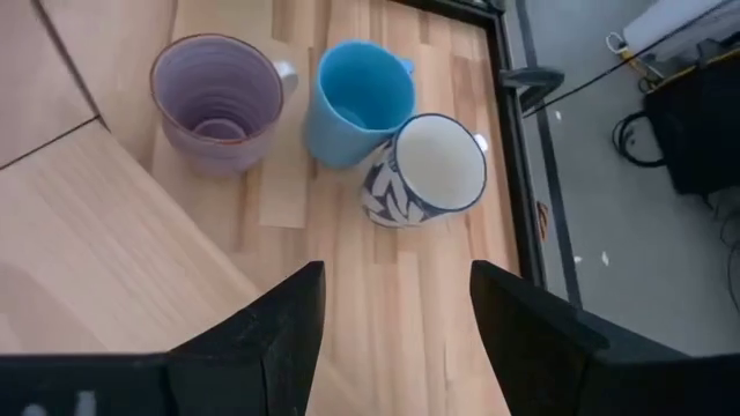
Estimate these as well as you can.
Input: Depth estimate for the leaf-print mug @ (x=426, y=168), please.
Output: about 296 mm
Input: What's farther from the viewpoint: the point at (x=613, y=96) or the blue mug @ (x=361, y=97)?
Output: the point at (x=613, y=96)
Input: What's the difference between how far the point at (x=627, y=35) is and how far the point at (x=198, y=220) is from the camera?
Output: about 1882 mm
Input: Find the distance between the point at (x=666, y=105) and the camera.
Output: about 1834 mm
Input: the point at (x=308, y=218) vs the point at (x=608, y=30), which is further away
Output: the point at (x=608, y=30)
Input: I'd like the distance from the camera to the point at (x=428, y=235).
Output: about 407 mm
